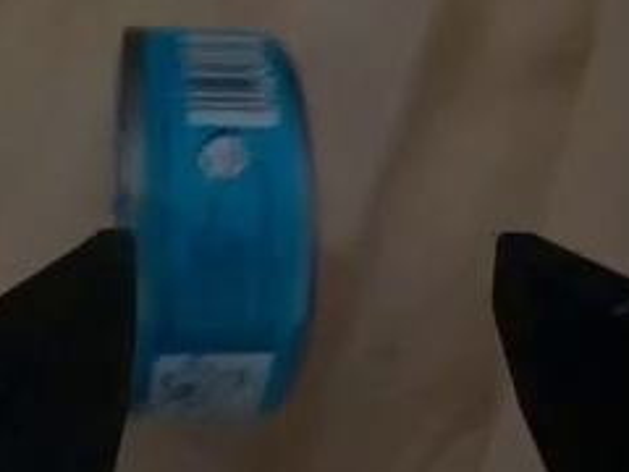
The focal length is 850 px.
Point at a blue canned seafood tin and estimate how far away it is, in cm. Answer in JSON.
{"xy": [218, 213], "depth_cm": 15.0}
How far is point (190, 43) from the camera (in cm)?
17.0
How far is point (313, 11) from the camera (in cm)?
26.1
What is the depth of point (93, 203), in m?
0.231
